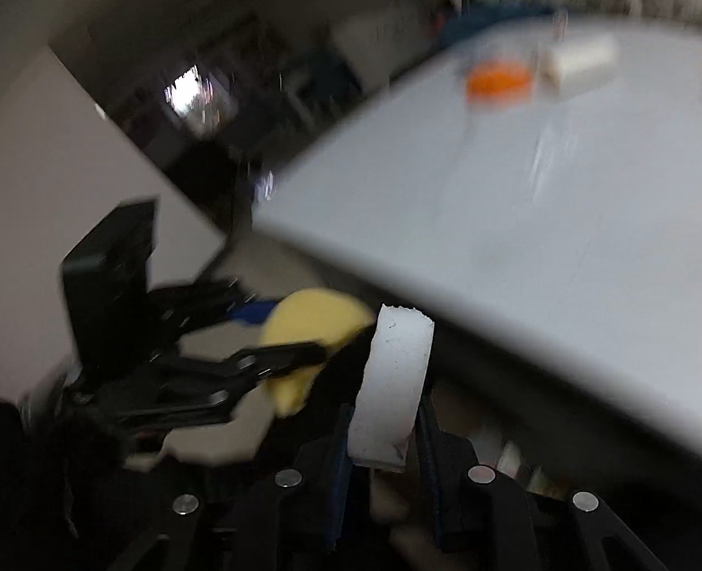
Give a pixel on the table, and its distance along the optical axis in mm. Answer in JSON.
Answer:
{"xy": [605, 195], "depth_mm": 151}

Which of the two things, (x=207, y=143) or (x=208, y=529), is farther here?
(x=207, y=143)

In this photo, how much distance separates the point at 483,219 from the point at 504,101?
0.180m

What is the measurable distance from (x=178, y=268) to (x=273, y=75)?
2.981m

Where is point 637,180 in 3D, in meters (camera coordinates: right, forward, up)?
(0.163, 0.143, 0.069)

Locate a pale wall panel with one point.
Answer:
(39, 211)

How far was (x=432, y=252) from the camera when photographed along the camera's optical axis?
0.200 metres

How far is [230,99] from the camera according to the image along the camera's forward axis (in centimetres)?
384.8

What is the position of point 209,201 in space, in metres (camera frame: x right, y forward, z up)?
(-1.169, 2.625, 0.707)

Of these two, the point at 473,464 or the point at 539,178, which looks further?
the point at 539,178

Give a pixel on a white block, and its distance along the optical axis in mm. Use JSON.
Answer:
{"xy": [580, 61], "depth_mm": 254}

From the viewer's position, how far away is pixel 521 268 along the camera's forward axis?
0.155 m

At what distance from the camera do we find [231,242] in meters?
2.676

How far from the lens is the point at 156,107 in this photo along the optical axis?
3401mm

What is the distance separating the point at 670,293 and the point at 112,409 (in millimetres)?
236

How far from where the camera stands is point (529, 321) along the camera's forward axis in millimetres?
137

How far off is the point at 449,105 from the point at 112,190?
2312mm

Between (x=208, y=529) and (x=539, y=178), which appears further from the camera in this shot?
(x=539, y=178)

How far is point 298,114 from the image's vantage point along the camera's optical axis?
148.92 inches

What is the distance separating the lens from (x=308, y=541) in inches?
2.26
